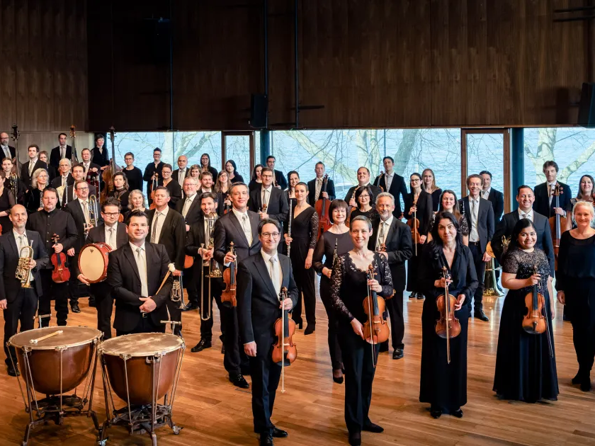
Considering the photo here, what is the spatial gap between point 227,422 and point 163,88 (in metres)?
9.28

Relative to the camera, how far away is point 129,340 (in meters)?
4.99

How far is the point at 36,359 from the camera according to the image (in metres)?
4.87

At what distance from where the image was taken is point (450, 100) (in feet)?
36.1

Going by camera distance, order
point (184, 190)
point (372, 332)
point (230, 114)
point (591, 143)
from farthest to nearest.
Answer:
point (230, 114) → point (591, 143) → point (184, 190) → point (372, 332)

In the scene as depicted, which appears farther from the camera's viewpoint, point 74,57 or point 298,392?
point 74,57

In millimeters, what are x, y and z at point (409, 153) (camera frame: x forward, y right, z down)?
(11816, 1569, -983)

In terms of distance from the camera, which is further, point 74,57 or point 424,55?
point 74,57

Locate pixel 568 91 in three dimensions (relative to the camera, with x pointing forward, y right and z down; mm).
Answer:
(10161, 3258, -1582)

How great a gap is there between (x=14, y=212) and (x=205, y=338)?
201 cm

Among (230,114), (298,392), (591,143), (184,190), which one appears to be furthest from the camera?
(230,114)

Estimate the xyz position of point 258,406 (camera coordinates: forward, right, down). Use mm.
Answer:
(4956, -230, 1088)

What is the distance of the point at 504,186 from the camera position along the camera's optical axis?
10805 mm

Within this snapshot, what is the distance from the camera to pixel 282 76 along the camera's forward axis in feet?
41.0

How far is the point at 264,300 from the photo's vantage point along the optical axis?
486cm

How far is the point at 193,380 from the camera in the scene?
20.7 ft

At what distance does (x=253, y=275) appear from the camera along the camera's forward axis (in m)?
4.83

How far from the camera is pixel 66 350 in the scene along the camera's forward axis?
4.88 metres

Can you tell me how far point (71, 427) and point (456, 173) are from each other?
23.9 ft

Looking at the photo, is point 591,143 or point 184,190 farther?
point 591,143

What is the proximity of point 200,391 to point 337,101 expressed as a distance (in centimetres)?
679

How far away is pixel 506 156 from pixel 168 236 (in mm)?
5614

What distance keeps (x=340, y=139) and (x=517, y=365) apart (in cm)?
715
